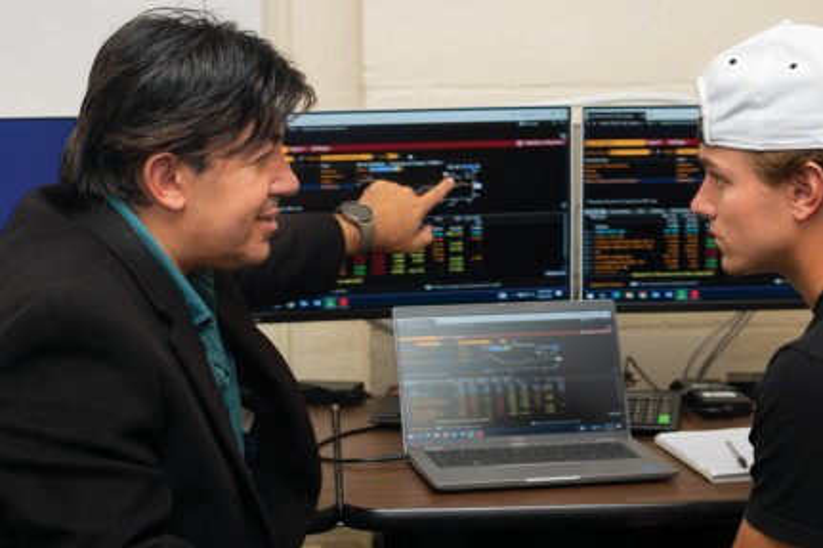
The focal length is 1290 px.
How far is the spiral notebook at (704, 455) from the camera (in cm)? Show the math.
Endpoints: (654, 440), (749, 434)
Physical size ≈ 14.8 cm
Size in the image = √((749 − 654)² + (440 − 434)²) = 95 px
Depth = focal length × physical size / size in the image = 1290 × 14.8 / 95 = 201.0 cm
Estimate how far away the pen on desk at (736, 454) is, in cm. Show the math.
Endpoints: (728, 440), (747, 469)
Physical size ≈ 5.2 cm
Size in the image = √((747 − 728)² + (469 − 440)²) = 35 px
Depth = focal length × physical size / size in the image = 1290 × 5.2 / 35 = 191.7 cm
